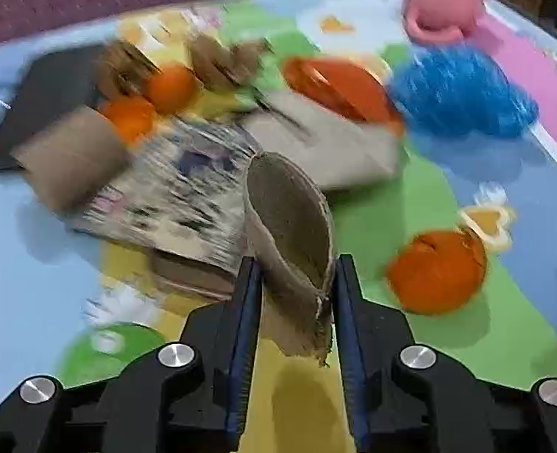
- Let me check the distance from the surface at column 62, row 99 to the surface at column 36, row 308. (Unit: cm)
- Estimated: 17.3 cm.
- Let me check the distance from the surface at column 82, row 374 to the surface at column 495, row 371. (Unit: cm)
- Estimated: 17.3 cm.
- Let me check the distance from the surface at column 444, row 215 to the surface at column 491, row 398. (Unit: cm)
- Estimated: 17.1 cm.
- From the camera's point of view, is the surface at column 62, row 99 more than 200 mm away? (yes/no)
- Yes
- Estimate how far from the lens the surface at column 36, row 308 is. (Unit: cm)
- The camera is 19.7 cm from the surface at column 36, row 308.
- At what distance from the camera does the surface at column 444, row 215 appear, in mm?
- Roughly 231 mm.
